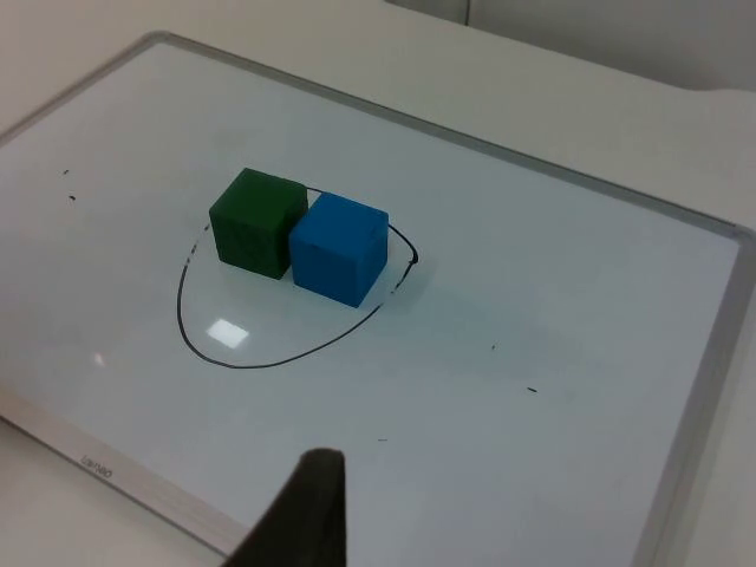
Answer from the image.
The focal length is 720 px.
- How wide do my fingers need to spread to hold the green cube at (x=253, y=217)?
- That'd be about 5.3 cm.
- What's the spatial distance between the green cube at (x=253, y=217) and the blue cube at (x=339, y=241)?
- That's roughly 6.1 cm.
